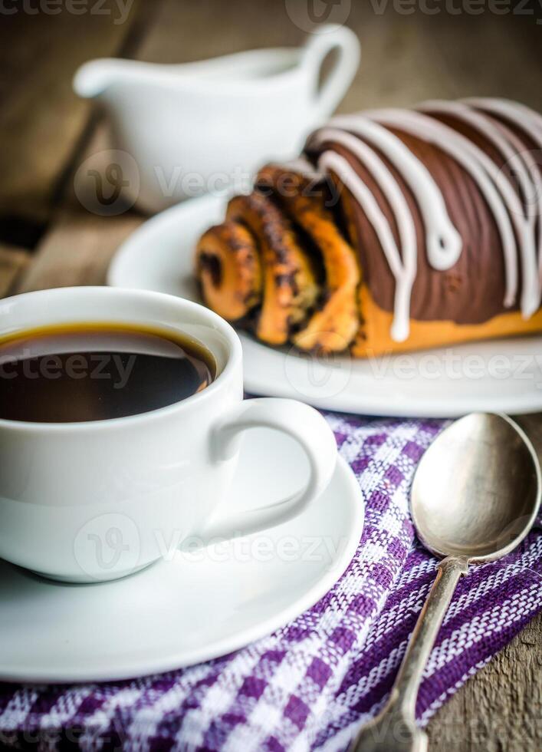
> How far off is the point at x=127, y=308 from the coffee cup handle near x=290, y=426?
A: 3 inches
B: 5 inches
C: 1 inch
D: 2 inches
A
> Depth reading at the point at x=190, y=115?
A: 12 inches
B: 25 inches
C: 96 inches
D: 48 inches
B
> Find the real distance, not the image one, between the white gravy boat near x=216, y=113 and the point at x=56, y=443.
A: 12 inches
B: 3 inches
C: 2 inches
D: 6 inches
A
